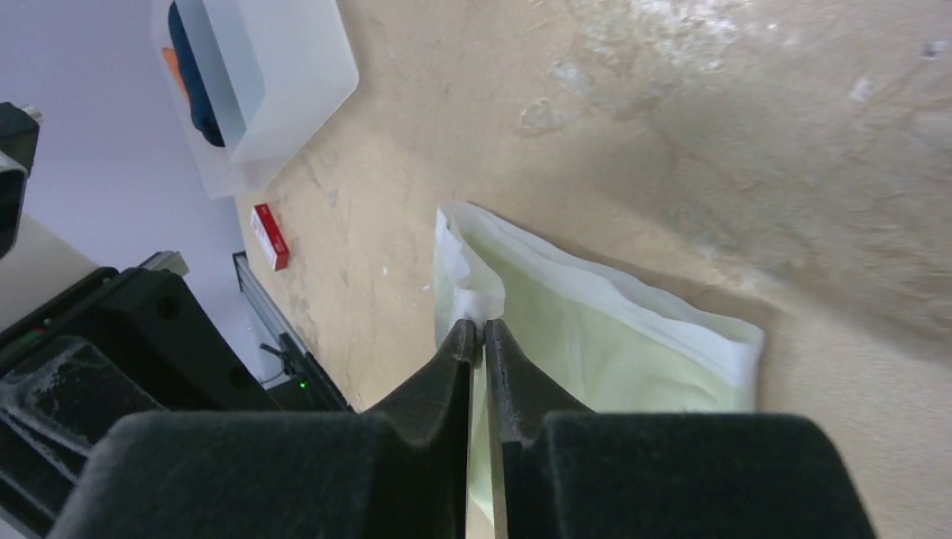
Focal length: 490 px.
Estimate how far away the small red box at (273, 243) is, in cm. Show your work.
Physical size ≈ 7.5 cm
Endpoints: (255, 205), (284, 267)
Size in pixels = √((284 − 255)² + (267 − 205)²) = 68 px
Depth = focal length × physical size / size in pixels = 490 × 7.5 / 68 = 54.0 cm
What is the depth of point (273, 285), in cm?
64.3
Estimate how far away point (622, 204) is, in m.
0.180
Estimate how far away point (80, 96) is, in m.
0.543
